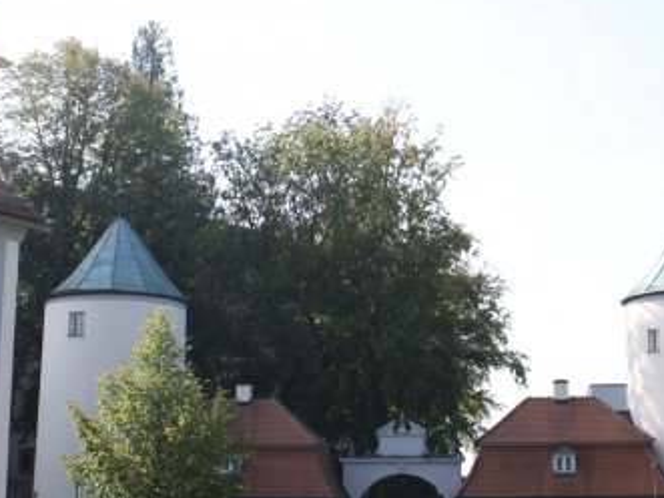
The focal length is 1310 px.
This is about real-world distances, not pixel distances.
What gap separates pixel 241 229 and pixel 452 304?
376 inches

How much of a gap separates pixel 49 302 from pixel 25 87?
13.8 meters

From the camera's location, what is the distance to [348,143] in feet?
168

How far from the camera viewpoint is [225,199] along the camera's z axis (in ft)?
183

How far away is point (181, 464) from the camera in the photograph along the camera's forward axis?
32197 millimetres

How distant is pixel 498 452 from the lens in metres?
44.5

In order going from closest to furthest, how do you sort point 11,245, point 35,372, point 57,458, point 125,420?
1. point 11,245
2. point 125,420
3. point 57,458
4. point 35,372

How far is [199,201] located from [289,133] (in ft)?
16.0

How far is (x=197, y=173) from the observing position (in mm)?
57942

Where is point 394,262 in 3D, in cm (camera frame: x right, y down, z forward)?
(235, 49, 4961)

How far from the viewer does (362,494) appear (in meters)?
46.3

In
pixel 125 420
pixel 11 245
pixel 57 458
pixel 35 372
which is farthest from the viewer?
pixel 35 372

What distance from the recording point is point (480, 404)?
56500mm

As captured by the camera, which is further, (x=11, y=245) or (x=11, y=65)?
(x=11, y=65)

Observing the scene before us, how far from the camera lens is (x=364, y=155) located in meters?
51.3

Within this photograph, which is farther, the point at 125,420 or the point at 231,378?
the point at 231,378

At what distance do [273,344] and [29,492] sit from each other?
38.2ft

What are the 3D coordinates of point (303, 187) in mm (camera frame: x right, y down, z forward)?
(-1122, -2452, 52529)

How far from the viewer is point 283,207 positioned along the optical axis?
5357 centimetres

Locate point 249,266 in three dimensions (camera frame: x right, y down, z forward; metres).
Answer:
(-3.35, 0.69, 53.64)

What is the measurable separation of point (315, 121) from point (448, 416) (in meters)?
13.6

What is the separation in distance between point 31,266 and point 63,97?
25.8ft

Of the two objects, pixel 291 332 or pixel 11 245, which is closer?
pixel 11 245
